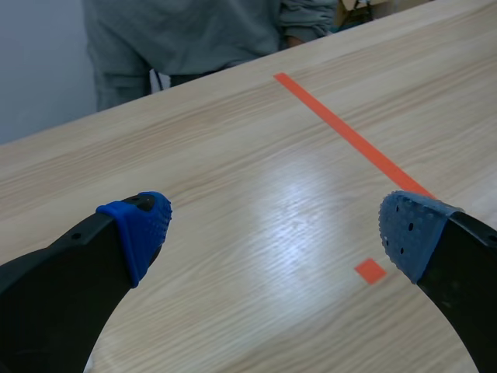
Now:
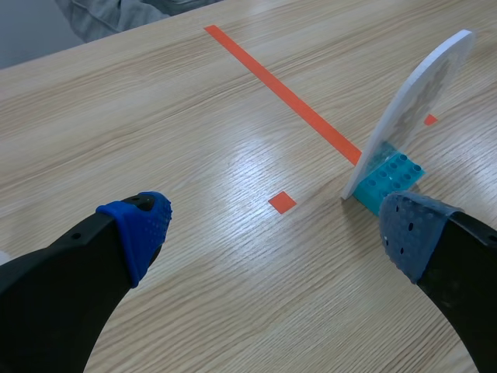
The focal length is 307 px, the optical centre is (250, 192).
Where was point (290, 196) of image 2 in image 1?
[379, 264]
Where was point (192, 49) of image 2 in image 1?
[262, 97]
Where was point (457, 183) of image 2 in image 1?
out of view
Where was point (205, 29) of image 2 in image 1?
[274, 76]
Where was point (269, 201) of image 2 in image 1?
[354, 269]
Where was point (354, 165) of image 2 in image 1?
hidden
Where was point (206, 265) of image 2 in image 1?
[288, 341]
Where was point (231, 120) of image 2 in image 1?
[307, 174]
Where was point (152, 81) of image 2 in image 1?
[224, 130]
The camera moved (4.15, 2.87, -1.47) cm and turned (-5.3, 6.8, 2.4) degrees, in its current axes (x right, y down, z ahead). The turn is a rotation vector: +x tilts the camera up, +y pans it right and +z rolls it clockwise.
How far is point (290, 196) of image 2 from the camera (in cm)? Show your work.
Same point in image 1: (379, 264)
Lens distortion: small
With the camera's turn undone = (379, 264) rotated by (5.3, -6.8, -2.4) degrees = (338, 228)
Shift in x = 338 - 290 = 48 px
Pixels from centre = 338 - 250 = 88 px
Depth = (focal length · move right - pixels from centre · move ahead) / shift = (307 · 4.15 - 88 · (-1.47)) / 48 = (1274.05 - (-129.36)) / 48 = 1403.41 / 48 = 29.2 cm
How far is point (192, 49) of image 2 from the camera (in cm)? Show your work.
Same point in image 1: (262, 97)
Lens distortion: small
With the camera's turn undone = (262, 97) rotated by (5.3, -6.8, -2.4) degrees = (221, 65)
Shift in x = 221 - 192 = 29 px
Pixels from centre = 221 - 250 = -29 px
Depth = (focal length · move right - pixels from centre · move ahead) / shift = (307 · 4.15 - (-29) · (-1.47)) / 29 = (1274.05 - 42.63) / 29 = 1231.42 / 29 = 42.5 cm
